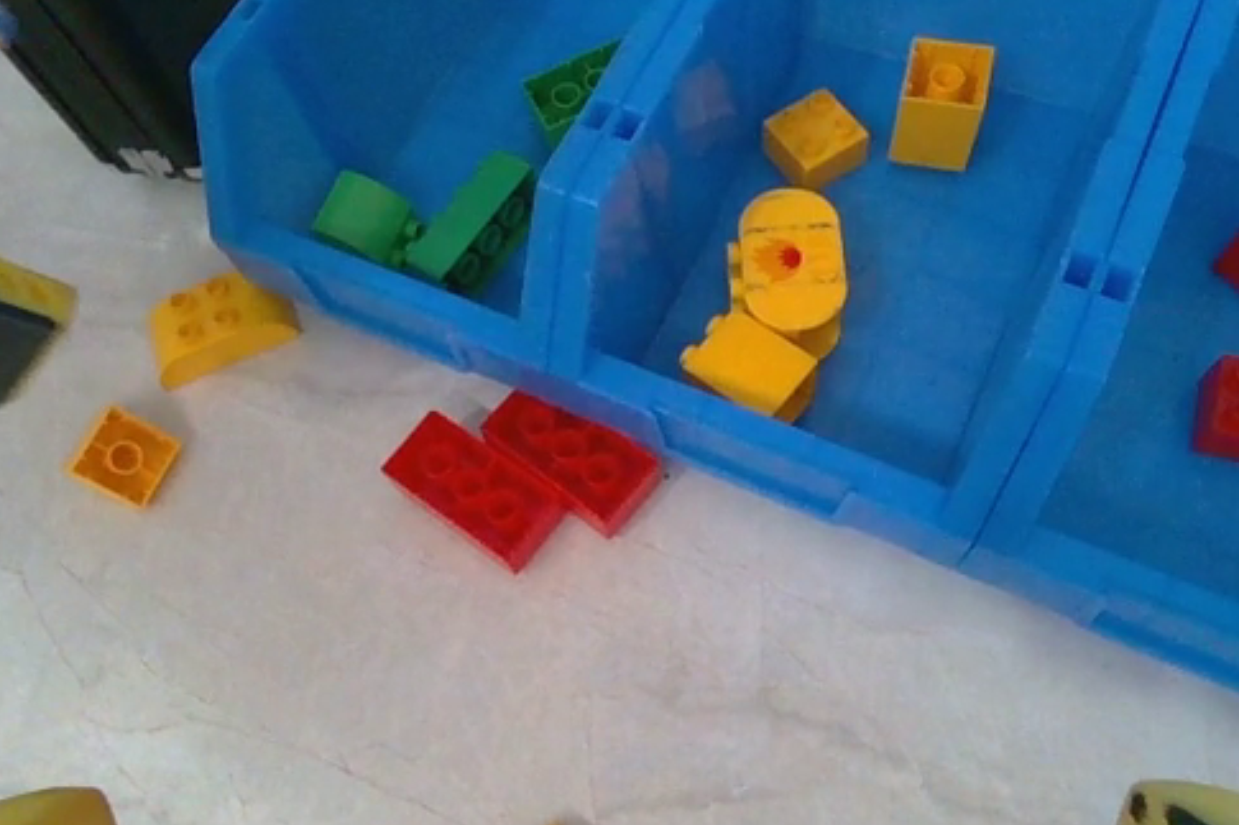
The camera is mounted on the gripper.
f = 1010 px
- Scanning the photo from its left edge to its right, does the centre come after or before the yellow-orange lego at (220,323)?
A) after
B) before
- A
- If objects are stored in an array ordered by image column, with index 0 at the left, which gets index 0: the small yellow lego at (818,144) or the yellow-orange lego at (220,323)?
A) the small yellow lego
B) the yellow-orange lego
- B
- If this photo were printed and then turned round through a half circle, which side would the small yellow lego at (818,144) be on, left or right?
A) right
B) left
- B
